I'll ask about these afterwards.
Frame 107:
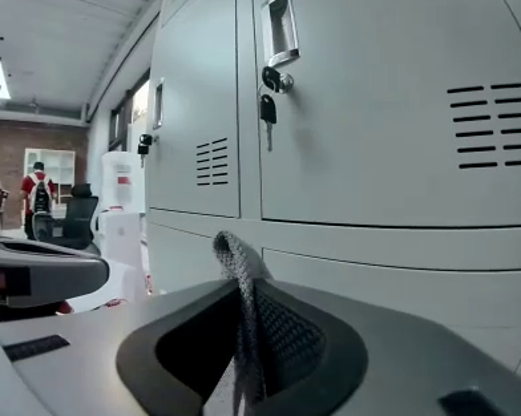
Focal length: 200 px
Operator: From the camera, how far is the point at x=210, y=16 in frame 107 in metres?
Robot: 0.243
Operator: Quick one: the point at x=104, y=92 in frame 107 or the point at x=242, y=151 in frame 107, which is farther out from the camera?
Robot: point at x=104, y=92 in frame 107
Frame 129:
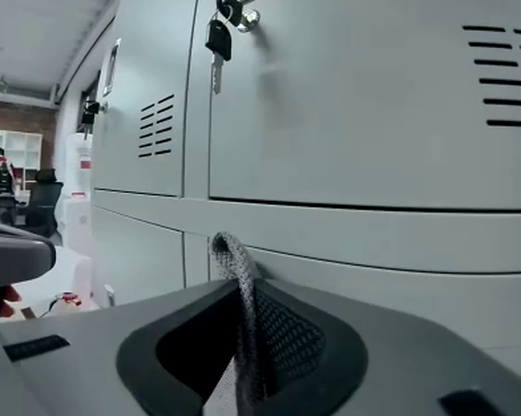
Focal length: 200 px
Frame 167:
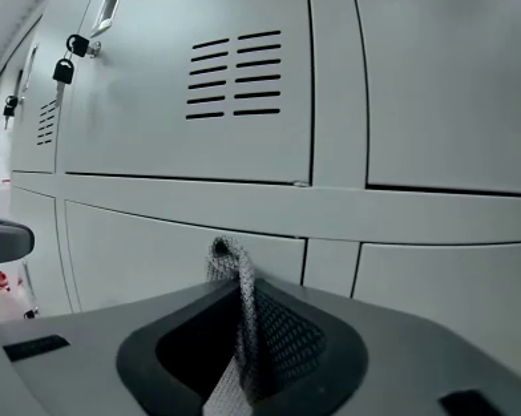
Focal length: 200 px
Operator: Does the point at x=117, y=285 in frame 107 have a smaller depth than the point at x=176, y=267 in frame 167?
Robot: no
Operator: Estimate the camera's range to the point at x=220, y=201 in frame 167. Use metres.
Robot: 0.130
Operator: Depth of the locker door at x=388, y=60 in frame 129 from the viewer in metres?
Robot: 0.083
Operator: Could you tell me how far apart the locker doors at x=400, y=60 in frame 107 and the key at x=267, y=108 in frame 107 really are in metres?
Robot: 0.122
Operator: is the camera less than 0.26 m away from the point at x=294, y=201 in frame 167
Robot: yes
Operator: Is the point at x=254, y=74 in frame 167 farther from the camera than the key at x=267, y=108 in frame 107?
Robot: no
